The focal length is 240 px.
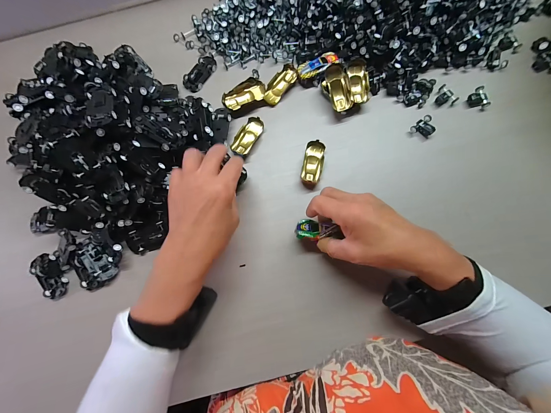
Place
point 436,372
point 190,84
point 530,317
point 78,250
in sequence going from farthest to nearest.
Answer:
point 190,84 → point 78,250 → point 530,317 → point 436,372

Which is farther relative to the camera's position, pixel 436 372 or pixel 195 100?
pixel 195 100

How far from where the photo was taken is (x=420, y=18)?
351 millimetres

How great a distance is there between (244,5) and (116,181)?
0.332 meters

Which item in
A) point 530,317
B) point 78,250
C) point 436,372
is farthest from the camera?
point 78,250

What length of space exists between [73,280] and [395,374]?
1.314ft

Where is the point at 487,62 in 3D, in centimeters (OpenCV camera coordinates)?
(33.0, -22.5, 37.4)

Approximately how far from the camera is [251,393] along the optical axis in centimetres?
24.0

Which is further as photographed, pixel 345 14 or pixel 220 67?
pixel 220 67

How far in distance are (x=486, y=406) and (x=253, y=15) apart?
531 millimetres

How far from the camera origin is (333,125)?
14.40 inches

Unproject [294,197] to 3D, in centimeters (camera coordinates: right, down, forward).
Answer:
(2.7, -1.3, 34.5)

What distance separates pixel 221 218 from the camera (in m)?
0.249

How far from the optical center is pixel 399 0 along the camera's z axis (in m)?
0.329

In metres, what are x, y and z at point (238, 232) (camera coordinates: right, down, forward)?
(-0.051, 0.036, 0.329)

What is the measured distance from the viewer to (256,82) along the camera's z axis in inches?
14.27

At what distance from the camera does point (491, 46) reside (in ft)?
1.240

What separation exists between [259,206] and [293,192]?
53 millimetres

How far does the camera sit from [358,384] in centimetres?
20.6

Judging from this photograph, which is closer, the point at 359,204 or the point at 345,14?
the point at 359,204

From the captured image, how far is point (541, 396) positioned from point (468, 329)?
2.56 inches

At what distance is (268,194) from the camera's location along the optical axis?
344 mm

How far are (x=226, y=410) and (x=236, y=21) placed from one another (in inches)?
20.21
